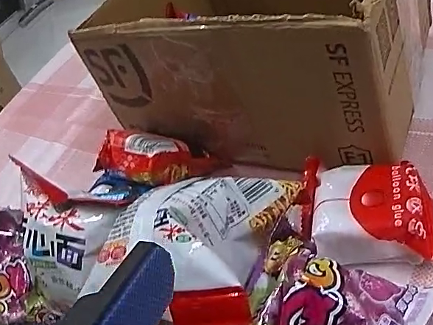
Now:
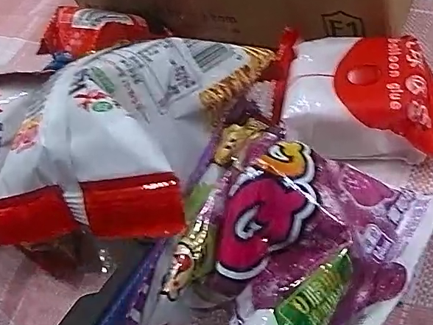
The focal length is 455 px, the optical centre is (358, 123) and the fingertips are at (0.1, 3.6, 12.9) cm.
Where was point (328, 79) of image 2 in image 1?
[345, 202]
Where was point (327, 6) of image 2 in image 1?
[341, 141]
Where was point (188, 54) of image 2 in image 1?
[238, 191]
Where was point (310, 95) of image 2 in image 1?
[332, 216]
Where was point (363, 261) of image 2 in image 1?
out of view
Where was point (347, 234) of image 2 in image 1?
[366, 324]
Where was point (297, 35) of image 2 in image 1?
[318, 163]
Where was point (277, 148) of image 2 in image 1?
[313, 265]
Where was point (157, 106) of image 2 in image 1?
[220, 233]
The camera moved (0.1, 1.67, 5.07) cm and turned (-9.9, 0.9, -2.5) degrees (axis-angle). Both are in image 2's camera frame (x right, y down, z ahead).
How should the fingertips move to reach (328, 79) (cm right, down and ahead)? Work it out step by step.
In image 1: (345, 202)
Lens distortion: small
With the camera's turn undone = (345, 202) rotated by (9.9, -0.9, 2.5) degrees = (336, 122)
Shift in y = 122 - 79 = 43 px
Pixels from centre = 122 - 123 = -1 px
Depth = (focal length * move down - pixels from centre * move ahead) / shift = (455 * 1.67 - (-1) * 5.07) / 43 = (759.85 - (-5.07)) / 43 = 764.92 / 43 = 17.8 cm
Right of the camera = (x - centre x) * depth / focal length = (328 - 358) * 17.8 / 455 = -1.2 cm
Down from the camera = (y - centre y) * depth / focal length = (79 - 123) * 17.8 / 455 = -1.7 cm
From the fingertips = (right, down, depth) - fingertips = (-1.2, -1.7, 17.8) - (0.1, 3.6, 12.9) = (-1.3, -5.3, 4.9) cm
If I closed now, would that point be between the fingertips? no
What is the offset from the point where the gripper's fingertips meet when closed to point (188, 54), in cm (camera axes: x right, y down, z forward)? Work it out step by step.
In image 1: (238, 191)
Lens distortion: too large to triangulate
Depth by eye: about 14.3 cm
Right of the camera: about -5.7 cm
Down from the camera: about -2.3 cm
From the fingertips = (right, down, depth) - fingertips = (-5.7, -2.3, 14.3) - (0.1, 3.6, 12.9) = (-5.8, -5.9, 1.4) cm
If I closed now, would that point be between the fingertips? no
